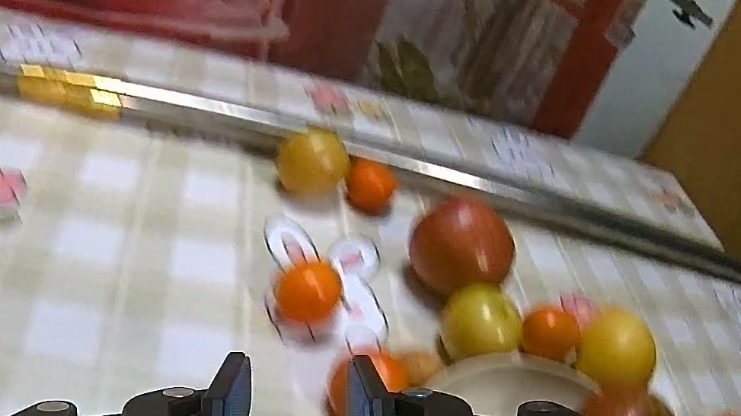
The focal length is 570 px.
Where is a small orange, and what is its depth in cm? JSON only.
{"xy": [372, 182], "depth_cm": 38.4}
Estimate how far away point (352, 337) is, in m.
0.310
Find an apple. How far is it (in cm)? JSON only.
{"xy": [481, 320], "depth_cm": 29.6}
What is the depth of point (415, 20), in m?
0.702
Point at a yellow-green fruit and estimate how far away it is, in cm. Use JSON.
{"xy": [312, 159], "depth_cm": 36.2}
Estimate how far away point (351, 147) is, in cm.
40.7
